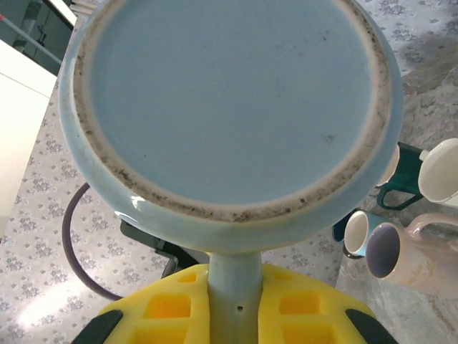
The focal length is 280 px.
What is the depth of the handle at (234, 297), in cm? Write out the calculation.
Actual size ≈ 1.3 cm
Endpoints: (209, 297), (260, 297)
Size in pixels = 260 - 209 = 51 px
Distance from the camera = focal length · actual size / size in pixels = 280 · 1.3 / 51 = 7.1 cm
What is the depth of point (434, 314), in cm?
43.4
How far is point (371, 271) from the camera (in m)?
0.428
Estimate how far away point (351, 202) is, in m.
0.076
